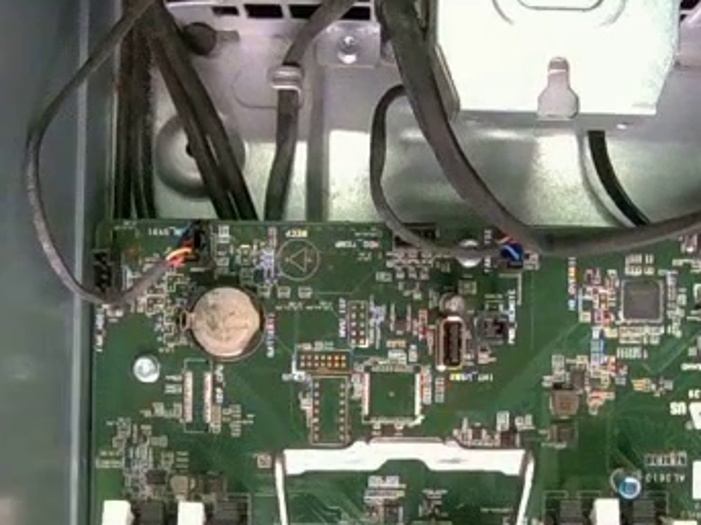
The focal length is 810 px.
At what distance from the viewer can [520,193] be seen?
25.3cm

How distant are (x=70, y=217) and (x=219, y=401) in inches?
2.61

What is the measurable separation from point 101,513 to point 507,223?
0.142m

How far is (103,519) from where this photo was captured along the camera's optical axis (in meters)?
0.230

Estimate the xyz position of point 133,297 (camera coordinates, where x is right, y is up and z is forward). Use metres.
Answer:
(-0.060, -0.010, 0.228)

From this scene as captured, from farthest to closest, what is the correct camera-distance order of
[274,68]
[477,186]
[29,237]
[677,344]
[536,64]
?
[274,68] > [677,344] > [29,237] > [477,186] > [536,64]

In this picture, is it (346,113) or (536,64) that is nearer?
(536,64)

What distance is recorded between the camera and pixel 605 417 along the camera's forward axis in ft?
0.762

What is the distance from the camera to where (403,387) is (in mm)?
235

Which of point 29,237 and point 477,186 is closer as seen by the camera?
point 477,186

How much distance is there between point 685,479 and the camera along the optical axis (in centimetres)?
22.9

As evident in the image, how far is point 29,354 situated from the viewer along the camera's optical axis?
0.670ft

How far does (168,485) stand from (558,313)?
0.125 meters

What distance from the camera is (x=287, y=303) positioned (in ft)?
0.784

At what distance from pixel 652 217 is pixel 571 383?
0.060m

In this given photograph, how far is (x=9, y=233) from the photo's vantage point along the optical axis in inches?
7.64

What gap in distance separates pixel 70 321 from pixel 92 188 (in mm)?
41

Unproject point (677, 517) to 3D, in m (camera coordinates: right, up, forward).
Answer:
(0.097, -0.075, 0.228)

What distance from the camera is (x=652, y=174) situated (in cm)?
25.2

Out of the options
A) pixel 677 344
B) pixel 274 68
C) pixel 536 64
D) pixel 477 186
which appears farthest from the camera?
pixel 274 68

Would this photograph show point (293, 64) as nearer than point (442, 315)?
No

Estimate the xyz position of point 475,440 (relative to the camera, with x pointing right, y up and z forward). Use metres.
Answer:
(0.037, -0.052, 0.232)

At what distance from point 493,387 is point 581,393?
26 mm
